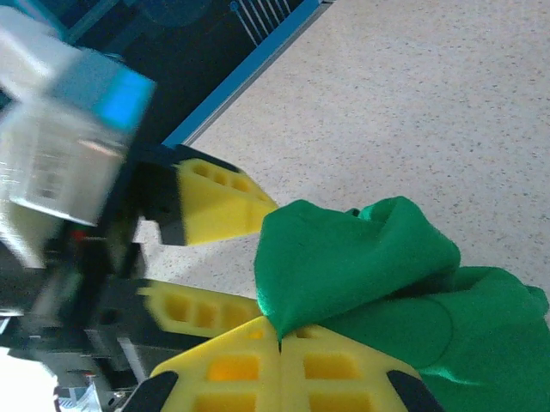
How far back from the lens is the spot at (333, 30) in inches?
Around 24.7 inches.
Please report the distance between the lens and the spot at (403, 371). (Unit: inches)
Around 2.5 inches.
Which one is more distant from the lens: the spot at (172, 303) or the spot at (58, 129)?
The spot at (172, 303).
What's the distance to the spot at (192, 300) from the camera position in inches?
Around 5.0 inches.
